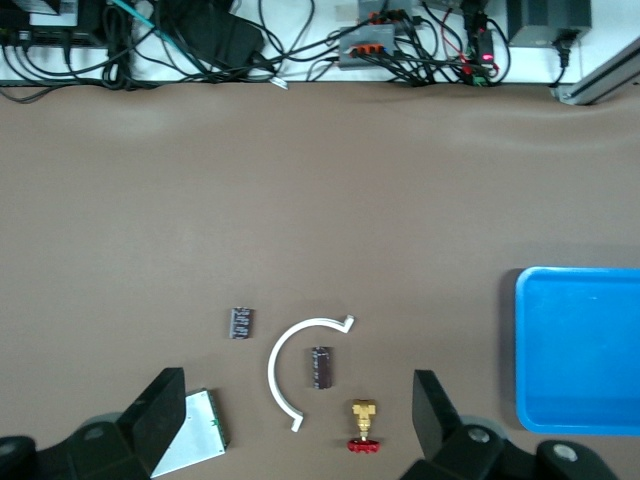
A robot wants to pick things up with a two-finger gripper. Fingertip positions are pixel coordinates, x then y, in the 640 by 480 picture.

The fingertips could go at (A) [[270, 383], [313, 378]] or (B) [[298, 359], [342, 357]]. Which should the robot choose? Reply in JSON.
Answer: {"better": "B", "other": "finger_hits_object"}

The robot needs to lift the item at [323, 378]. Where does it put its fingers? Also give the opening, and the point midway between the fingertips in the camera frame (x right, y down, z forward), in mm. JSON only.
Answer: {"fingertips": [[307, 367], [335, 365]], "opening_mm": 45, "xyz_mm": [-2, 198, 627]}

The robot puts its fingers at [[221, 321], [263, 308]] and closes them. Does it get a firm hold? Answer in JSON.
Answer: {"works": true}

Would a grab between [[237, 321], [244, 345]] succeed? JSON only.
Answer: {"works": false, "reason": "finger_hits_object"}

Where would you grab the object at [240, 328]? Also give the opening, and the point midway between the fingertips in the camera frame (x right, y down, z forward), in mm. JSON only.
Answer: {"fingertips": [[228, 321], [256, 323]], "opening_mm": 46, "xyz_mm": [-131, 127, 629]}

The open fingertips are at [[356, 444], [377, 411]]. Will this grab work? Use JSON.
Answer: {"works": false, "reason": "finger_hits_object"}

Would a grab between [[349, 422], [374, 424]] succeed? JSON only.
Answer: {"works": true}

